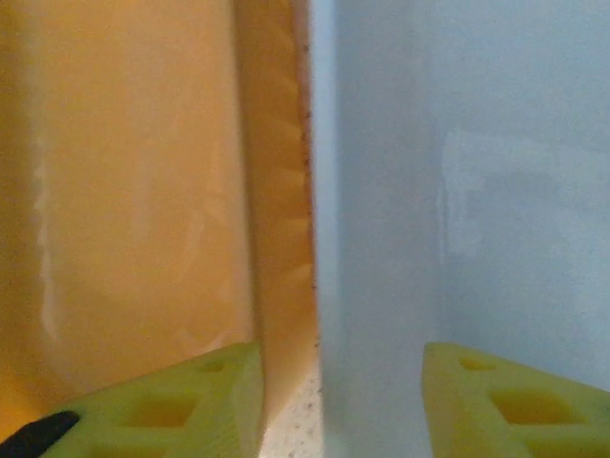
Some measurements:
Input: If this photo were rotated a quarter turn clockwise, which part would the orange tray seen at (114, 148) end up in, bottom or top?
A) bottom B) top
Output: B)
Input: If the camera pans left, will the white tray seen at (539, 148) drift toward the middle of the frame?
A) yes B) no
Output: B)
